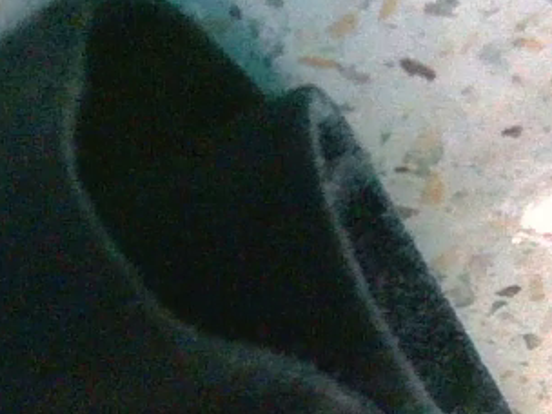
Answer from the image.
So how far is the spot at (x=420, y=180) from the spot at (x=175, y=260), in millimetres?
25 mm.
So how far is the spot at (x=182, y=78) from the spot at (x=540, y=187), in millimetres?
36 mm.
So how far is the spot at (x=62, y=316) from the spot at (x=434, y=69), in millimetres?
41 mm.
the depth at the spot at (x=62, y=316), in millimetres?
66 mm.
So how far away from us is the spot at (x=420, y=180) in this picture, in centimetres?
6.9 cm.
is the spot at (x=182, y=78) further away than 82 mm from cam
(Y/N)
N.
